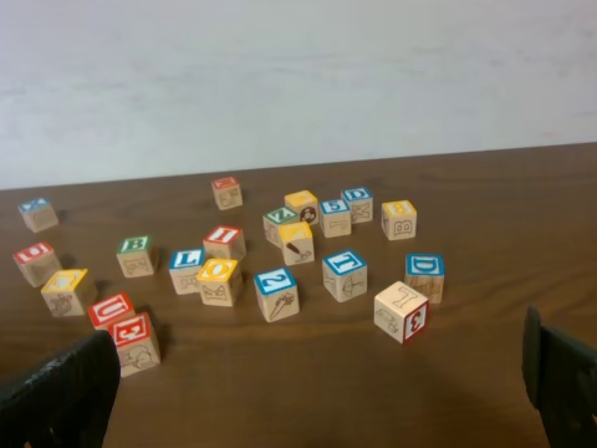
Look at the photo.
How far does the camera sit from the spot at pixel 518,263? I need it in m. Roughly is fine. Seen from the camera, the spot at pixel 518,263 lies at a depth of 0.37 m.
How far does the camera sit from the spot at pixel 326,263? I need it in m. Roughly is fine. Seen from the camera, the spot at pixel 326,263 lies at a depth of 0.35 m.
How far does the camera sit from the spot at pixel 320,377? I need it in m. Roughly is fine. Seen from the camera, the spot at pixel 320,377 lies at a depth of 0.29 m.
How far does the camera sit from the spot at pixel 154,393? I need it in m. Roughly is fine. Seen from the camera, the spot at pixel 154,393 lies at a depth of 0.29 m.
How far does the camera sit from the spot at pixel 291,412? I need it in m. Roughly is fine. Seen from the camera, the spot at pixel 291,412 lies at a depth of 0.27 m.
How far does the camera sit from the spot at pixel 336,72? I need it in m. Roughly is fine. Seen from the camera, the spot at pixel 336,72 lies at a depth of 0.55 m.
